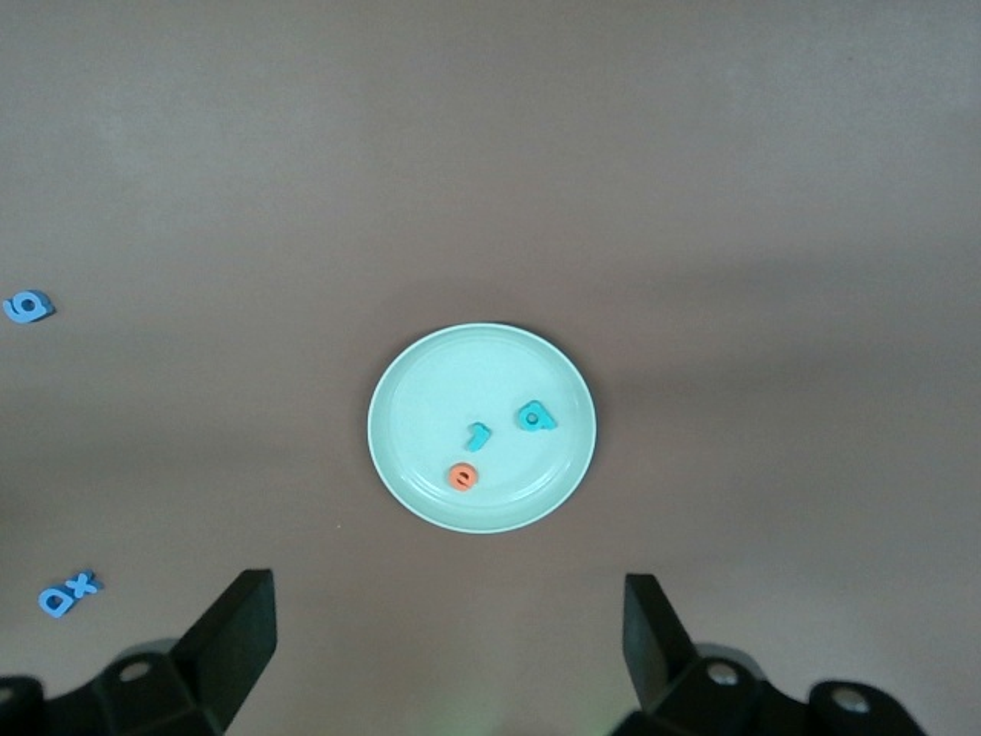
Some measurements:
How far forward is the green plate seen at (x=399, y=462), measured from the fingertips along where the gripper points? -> 373 mm
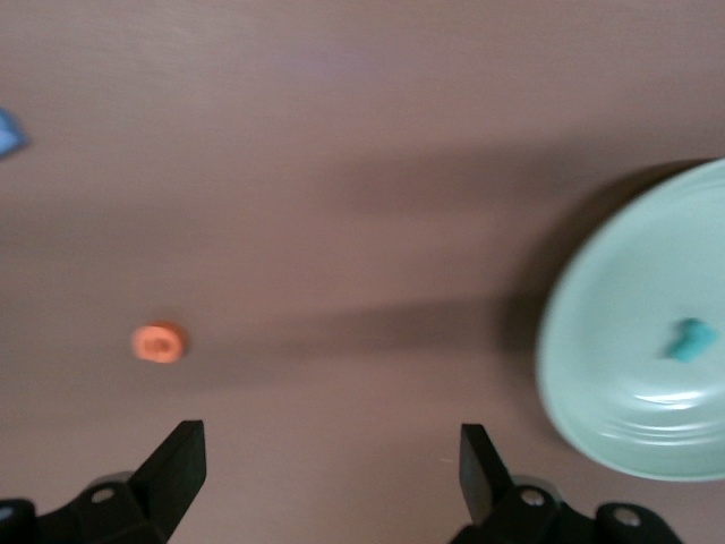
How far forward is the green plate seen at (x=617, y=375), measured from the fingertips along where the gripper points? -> 98 mm
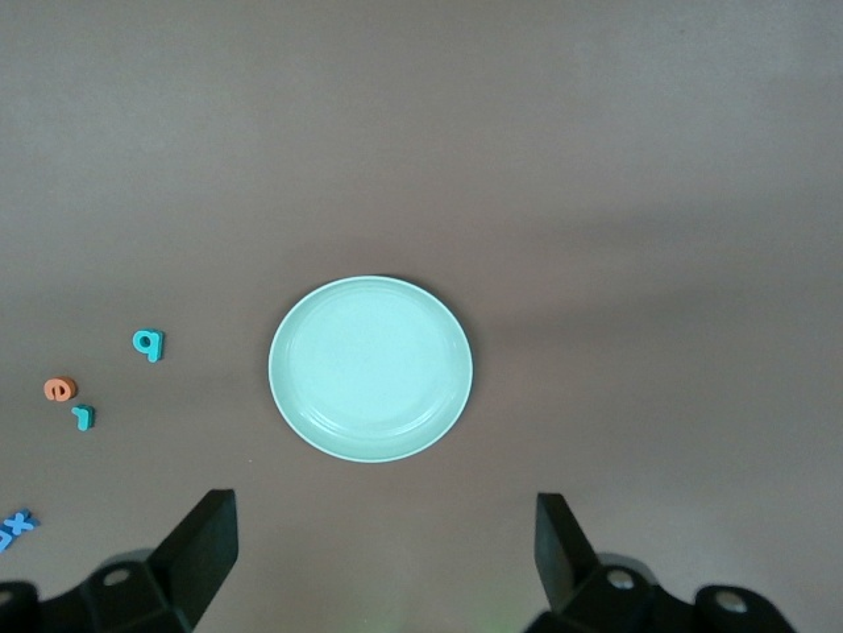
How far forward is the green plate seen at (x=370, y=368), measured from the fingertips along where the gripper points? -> 355 mm
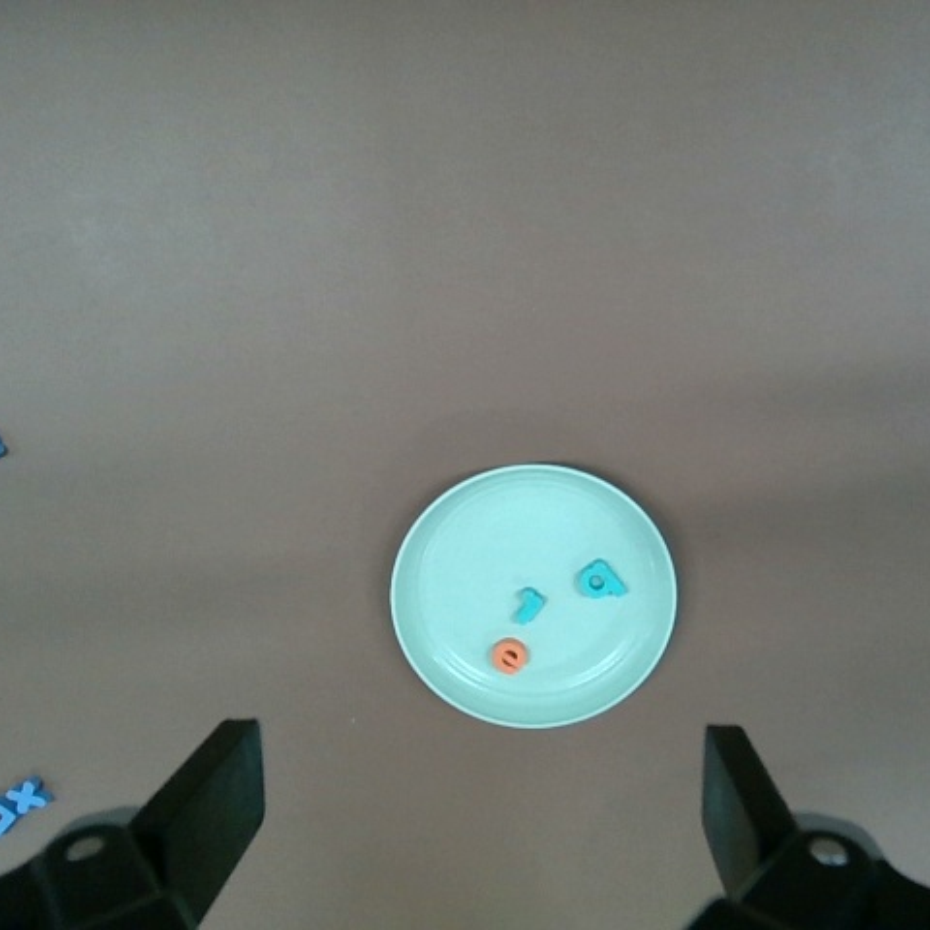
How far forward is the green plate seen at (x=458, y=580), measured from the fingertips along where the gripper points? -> 370 mm
